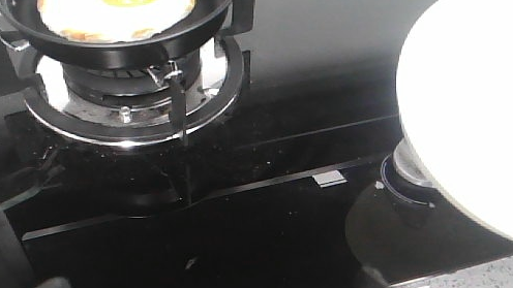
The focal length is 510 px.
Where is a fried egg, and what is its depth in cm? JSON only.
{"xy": [82, 10], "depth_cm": 34.8}
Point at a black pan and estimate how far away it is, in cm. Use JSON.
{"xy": [14, 1], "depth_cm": 35.0}
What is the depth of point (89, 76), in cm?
36.8
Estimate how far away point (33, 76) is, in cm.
37.7
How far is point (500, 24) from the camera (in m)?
0.308
